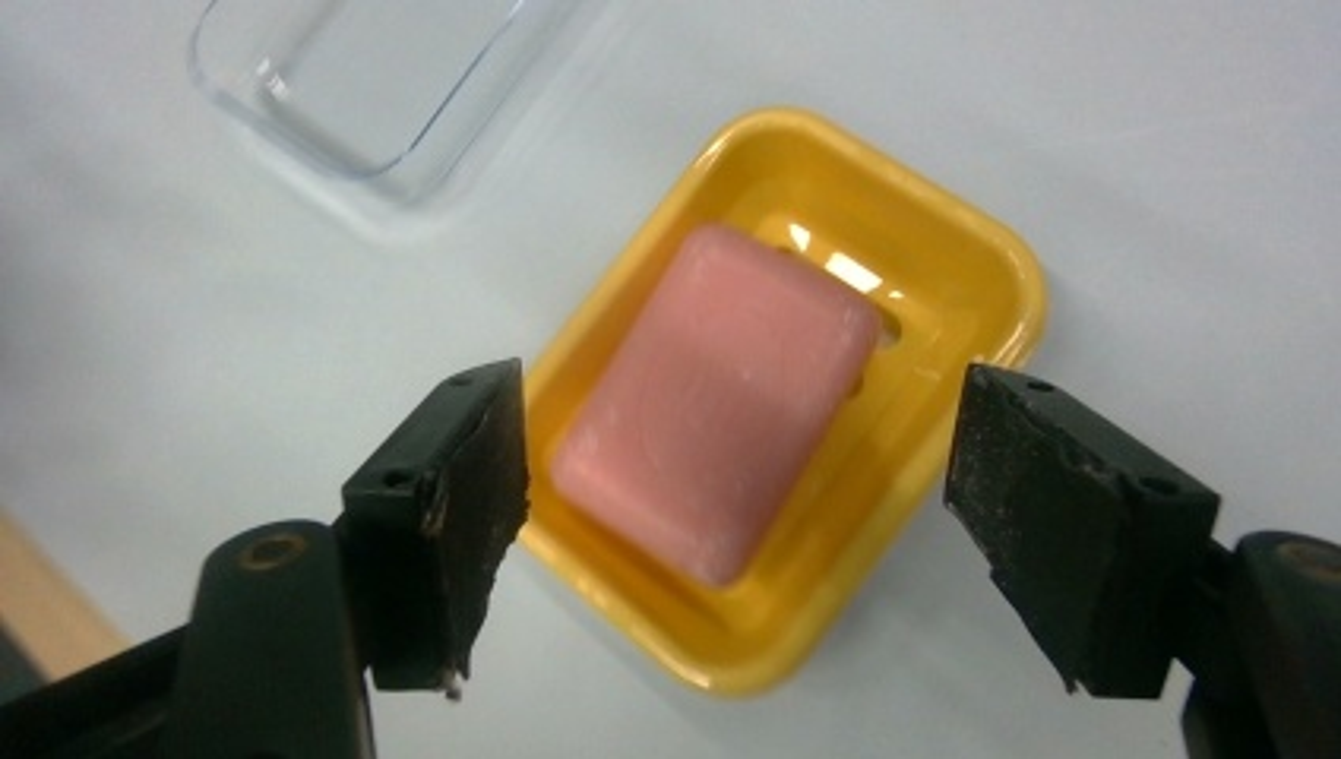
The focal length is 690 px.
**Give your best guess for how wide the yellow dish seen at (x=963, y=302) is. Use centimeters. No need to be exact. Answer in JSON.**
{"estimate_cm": 13}

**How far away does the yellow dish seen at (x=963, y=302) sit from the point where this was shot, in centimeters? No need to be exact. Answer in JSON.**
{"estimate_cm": 18}

